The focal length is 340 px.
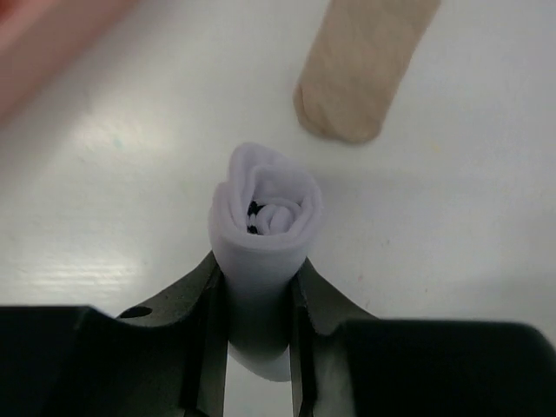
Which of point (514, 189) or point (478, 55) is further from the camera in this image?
point (514, 189)

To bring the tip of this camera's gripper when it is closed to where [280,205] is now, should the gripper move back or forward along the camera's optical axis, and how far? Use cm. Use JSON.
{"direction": "back", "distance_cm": 2.2}

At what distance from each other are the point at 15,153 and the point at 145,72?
0.106m

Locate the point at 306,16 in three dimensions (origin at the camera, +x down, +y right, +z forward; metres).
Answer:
(-0.153, 0.023, 0.266)

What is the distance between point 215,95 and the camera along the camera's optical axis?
0.258 meters

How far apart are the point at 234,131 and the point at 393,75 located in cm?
14.0

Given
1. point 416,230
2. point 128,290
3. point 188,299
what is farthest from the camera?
point 416,230

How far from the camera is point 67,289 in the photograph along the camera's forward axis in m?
0.253

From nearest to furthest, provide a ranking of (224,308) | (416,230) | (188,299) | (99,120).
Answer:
(188,299) < (224,308) < (99,120) < (416,230)

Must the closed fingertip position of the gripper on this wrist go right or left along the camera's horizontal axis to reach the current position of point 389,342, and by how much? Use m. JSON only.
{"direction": "right", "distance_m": 0.017}

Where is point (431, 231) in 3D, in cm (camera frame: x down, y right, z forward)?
(2.0, 14.6, 32.0)

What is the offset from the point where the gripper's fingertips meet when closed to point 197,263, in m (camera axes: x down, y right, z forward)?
(0.025, -0.058, 0.124)

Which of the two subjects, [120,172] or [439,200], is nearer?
[120,172]

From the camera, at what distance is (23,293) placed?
24.6 centimetres

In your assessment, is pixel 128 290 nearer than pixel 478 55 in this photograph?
Yes

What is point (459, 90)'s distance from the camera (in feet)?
1.004

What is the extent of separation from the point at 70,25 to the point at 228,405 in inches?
12.05

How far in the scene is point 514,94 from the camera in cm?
32.0

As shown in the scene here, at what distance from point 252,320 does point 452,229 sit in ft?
0.900

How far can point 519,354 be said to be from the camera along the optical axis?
0.031m

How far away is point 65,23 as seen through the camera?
0.191 m

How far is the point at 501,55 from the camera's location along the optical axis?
311mm

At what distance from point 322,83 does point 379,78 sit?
50mm

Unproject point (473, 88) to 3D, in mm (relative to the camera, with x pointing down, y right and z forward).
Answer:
(-113, 181, 309)

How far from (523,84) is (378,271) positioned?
227 mm

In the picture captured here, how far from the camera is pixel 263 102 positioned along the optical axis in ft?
0.878

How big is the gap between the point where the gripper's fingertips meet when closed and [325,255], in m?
0.158
